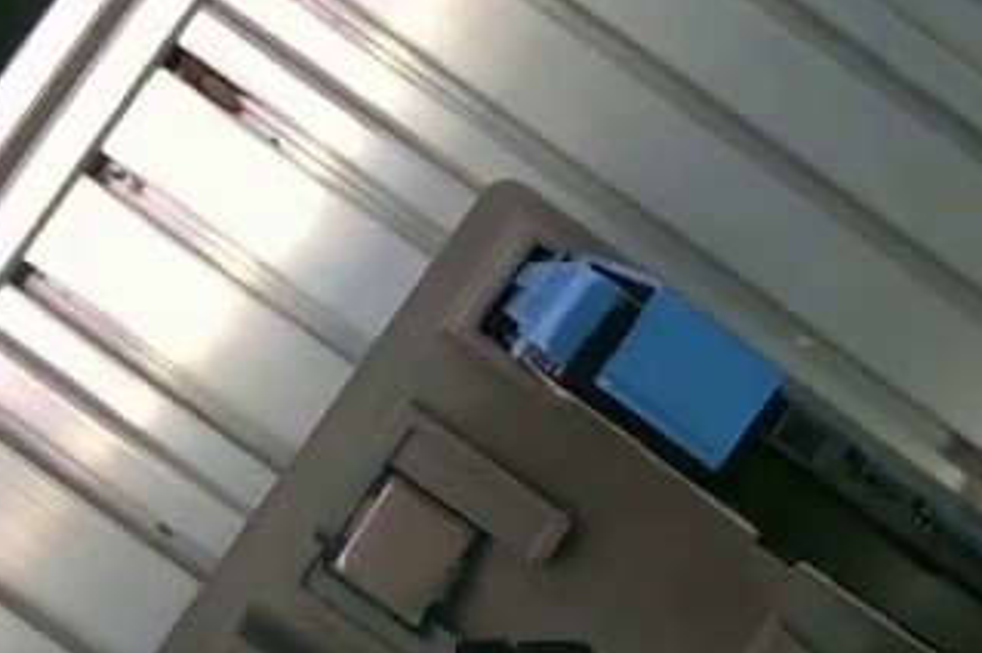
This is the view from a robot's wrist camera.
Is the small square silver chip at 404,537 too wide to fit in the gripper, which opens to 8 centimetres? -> No.
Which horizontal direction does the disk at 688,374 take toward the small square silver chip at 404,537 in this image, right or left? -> Left.
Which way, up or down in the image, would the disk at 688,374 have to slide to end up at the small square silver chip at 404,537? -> Down.
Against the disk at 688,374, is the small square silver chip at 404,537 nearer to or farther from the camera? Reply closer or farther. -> Farther.
